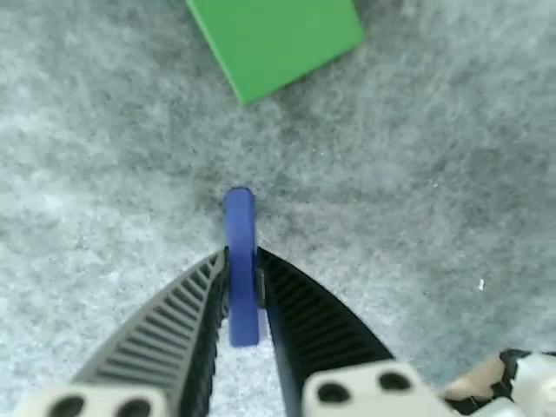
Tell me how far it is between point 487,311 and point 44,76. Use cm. 17.4 cm.
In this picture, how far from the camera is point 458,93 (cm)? 11.5 cm.
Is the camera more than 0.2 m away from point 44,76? No.
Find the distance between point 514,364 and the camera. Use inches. 6.9 in.
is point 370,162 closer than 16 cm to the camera Yes.
